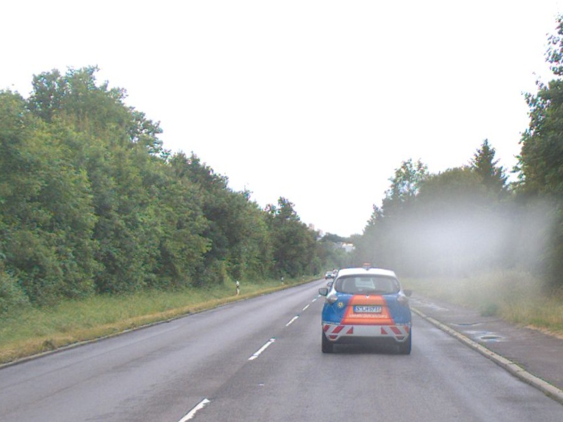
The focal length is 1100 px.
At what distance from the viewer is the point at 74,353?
2252 centimetres

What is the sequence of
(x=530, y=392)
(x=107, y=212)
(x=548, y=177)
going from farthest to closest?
(x=107, y=212) > (x=548, y=177) > (x=530, y=392)

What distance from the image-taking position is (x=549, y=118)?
36052mm

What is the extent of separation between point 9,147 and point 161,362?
58.9 feet

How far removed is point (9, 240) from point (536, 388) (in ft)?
86.5

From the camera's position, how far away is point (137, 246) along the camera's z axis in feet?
179

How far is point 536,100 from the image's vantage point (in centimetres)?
3653

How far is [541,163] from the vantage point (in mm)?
36324

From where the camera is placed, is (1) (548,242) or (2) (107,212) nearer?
(1) (548,242)

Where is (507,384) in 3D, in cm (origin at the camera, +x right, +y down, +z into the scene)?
(309, 227, 1487)

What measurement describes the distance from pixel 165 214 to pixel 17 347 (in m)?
38.8

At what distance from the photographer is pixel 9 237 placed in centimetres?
3722

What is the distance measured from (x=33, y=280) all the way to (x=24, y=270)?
0.53 metres

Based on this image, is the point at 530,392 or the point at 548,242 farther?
the point at 548,242

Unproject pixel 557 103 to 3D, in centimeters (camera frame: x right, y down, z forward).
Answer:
(901, -336, 3575)

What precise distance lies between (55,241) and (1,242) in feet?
18.4

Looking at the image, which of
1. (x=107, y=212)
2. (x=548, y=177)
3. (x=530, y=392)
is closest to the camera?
(x=530, y=392)

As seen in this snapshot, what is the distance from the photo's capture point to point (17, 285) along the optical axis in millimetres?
33416

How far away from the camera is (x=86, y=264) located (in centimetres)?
4669

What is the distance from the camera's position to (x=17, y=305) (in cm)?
3299

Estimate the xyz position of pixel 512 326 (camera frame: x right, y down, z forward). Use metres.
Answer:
(5.88, 2.79, 27.71)

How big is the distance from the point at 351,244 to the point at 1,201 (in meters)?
17.4
